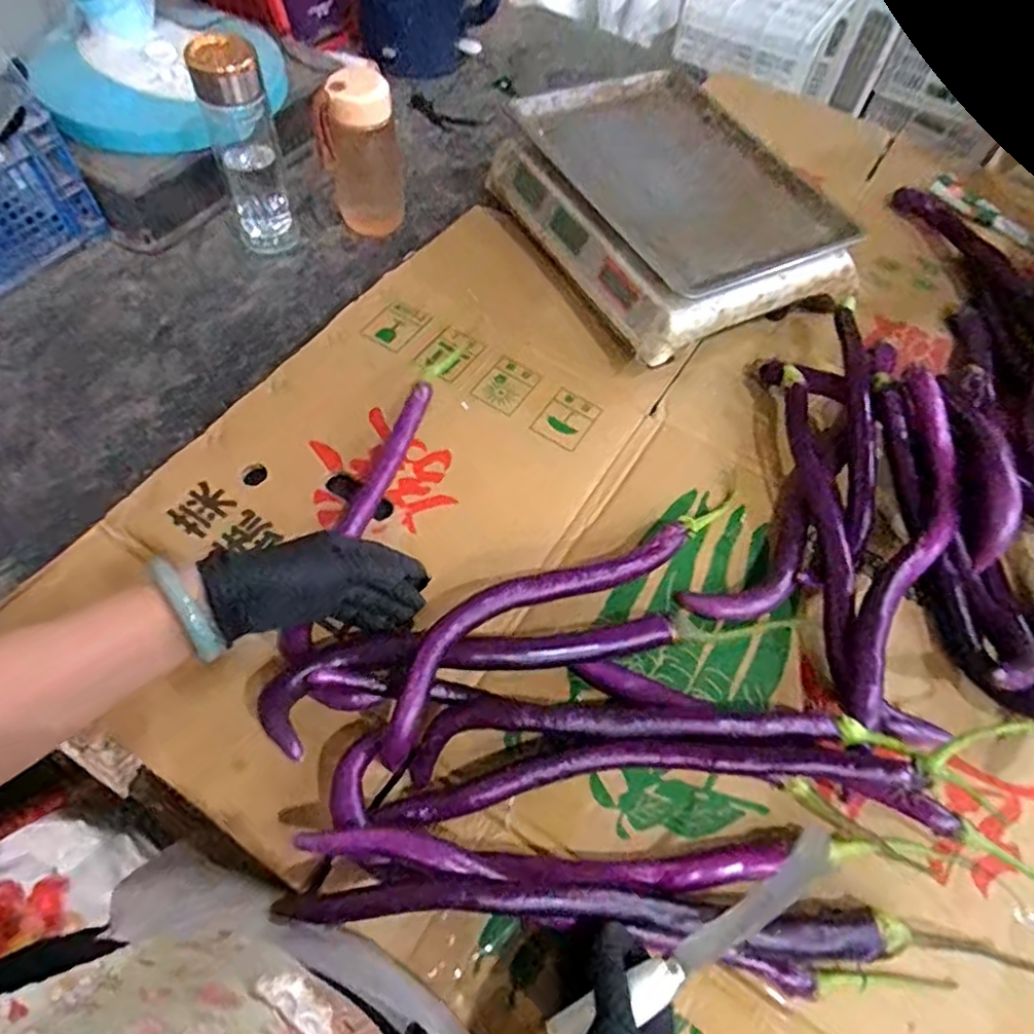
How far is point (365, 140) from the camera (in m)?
0.689
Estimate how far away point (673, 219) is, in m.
0.659
